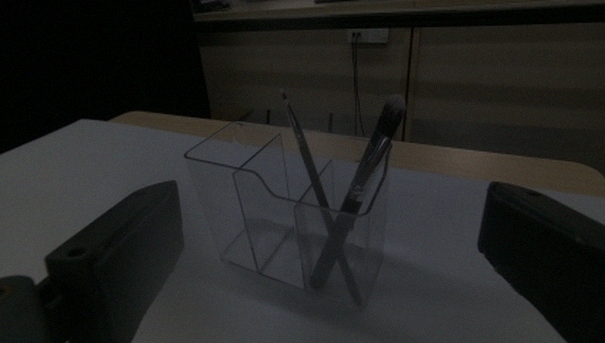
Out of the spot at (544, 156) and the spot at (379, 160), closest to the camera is the spot at (379, 160).
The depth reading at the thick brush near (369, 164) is 192 mm.
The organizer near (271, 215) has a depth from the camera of 195 mm.
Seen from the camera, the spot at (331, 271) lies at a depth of 202 mm.
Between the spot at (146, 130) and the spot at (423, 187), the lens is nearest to the spot at (423, 187).
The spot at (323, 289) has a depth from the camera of 218 mm.
